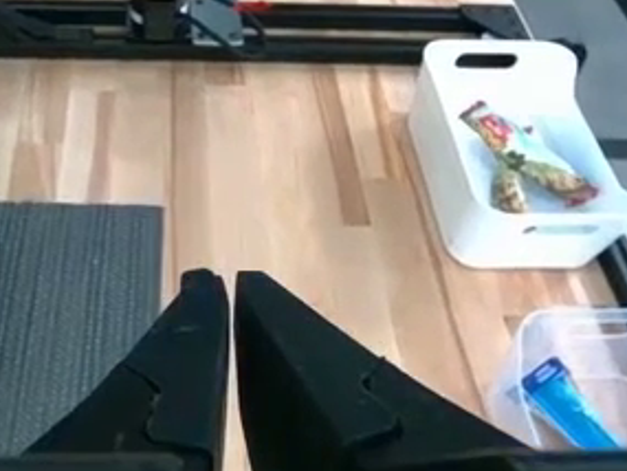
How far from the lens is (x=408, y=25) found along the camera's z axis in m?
0.776

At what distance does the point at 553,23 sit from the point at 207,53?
185.5cm

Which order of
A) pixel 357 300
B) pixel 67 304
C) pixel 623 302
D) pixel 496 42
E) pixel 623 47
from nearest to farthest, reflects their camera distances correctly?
pixel 67 304
pixel 357 300
pixel 623 302
pixel 496 42
pixel 623 47

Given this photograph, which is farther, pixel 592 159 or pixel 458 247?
pixel 592 159

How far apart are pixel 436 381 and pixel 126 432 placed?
0.507 meters

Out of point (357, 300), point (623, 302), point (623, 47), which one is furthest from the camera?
point (623, 47)

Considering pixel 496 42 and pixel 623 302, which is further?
pixel 496 42

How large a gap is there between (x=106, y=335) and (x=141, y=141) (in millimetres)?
196

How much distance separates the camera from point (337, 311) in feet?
1.861

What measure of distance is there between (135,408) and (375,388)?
23 millimetres

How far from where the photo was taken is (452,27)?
78.8 centimetres

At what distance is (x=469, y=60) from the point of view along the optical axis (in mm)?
681

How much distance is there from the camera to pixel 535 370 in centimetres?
54.7

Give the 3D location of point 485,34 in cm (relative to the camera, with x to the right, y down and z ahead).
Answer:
(17.5, -21.2, 78.3)

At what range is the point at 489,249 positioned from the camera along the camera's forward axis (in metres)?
0.595

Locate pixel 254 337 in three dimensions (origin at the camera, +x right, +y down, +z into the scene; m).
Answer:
(-0.008, 0.013, 0.090)

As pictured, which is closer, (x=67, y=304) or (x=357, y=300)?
(x=67, y=304)

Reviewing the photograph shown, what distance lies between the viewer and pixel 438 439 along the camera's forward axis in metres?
0.065

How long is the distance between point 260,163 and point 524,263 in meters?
0.230

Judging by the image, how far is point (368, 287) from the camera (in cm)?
58.5

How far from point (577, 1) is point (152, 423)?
101.97 inches

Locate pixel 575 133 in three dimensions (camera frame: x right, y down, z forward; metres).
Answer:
(0.222, -0.091, 0.670)

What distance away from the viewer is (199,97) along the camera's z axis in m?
0.675
